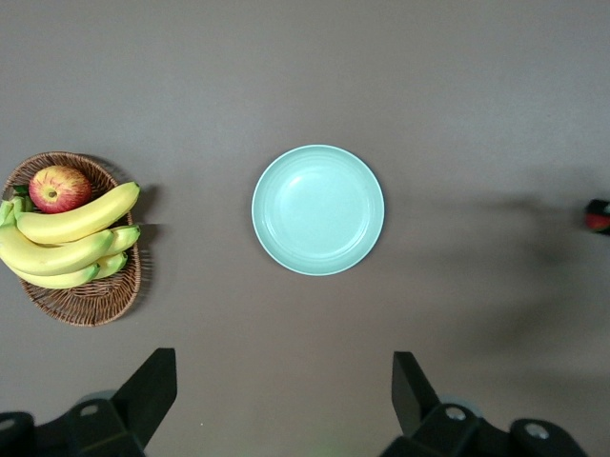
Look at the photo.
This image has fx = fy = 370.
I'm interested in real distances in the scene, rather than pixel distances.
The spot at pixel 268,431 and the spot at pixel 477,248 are 486mm apart.
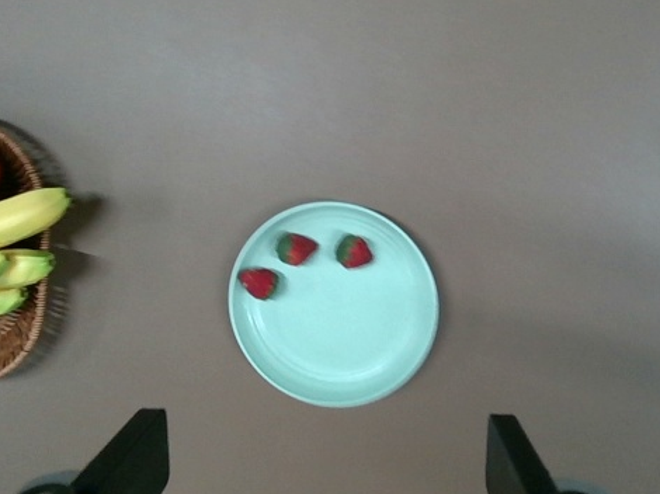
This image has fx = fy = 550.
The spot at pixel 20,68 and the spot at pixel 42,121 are 56mm apart.
